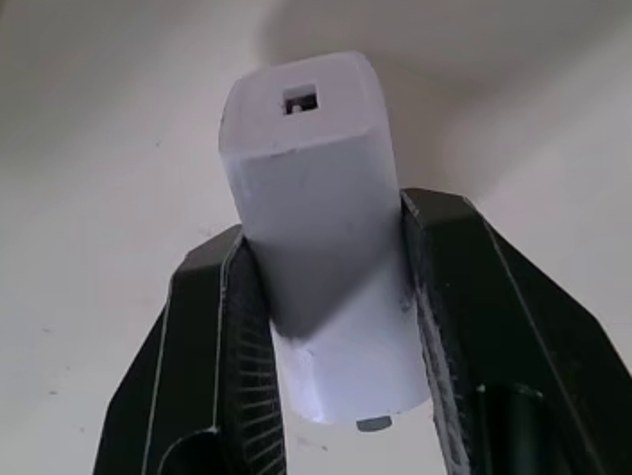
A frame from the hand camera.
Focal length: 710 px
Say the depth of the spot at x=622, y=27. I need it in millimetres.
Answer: Looks like 99 mm.
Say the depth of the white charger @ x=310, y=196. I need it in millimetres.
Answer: Looks like 86 mm.
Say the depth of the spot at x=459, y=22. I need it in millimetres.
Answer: Looks like 103 mm.
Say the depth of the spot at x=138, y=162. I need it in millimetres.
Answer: Looks like 124 mm.
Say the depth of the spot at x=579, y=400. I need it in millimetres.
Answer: Looks like 65 mm.
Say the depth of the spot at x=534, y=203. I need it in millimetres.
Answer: Looks like 116 mm.
